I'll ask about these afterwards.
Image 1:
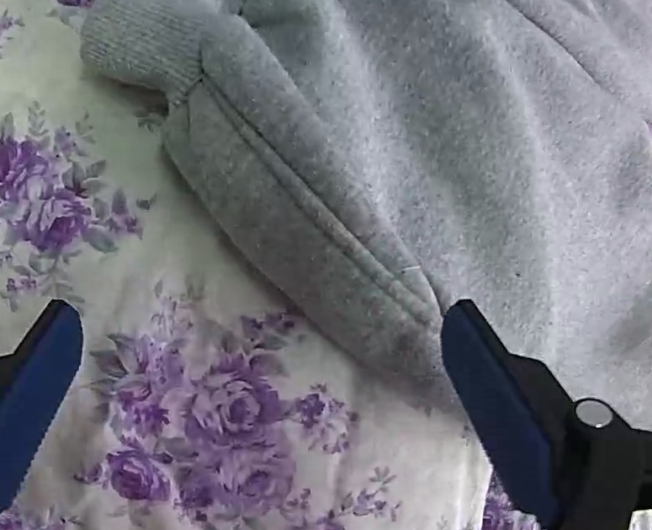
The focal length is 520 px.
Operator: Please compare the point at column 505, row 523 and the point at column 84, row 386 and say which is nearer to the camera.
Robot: I'd say the point at column 84, row 386.
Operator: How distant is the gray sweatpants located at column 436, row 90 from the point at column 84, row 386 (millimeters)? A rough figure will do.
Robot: I get 151mm.
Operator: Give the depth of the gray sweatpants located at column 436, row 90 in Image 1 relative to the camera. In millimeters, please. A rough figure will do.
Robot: About 171mm from the camera.
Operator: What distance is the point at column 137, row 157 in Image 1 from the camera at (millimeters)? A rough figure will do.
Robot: Estimated at 159mm.
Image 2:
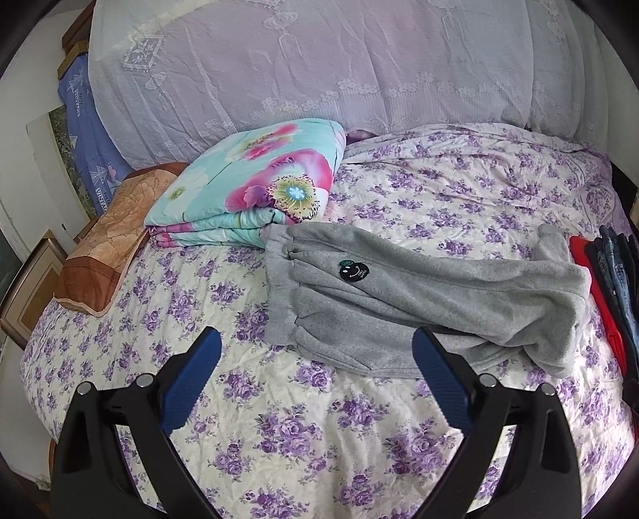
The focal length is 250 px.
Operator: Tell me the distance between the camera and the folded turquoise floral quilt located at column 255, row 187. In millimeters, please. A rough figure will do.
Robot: That's 420mm.
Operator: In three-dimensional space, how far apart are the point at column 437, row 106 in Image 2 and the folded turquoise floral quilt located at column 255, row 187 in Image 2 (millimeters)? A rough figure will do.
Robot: Roughly 548mm.
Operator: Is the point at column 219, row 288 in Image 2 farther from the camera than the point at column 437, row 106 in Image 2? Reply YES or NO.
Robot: NO.
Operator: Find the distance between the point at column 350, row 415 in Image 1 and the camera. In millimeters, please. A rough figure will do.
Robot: 169mm.
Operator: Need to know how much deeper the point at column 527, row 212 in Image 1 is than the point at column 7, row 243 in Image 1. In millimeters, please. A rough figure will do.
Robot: The point at column 527, row 212 in Image 1 sits 52mm further back.
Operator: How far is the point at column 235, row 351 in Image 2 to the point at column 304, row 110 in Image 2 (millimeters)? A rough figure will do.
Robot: I get 658mm.
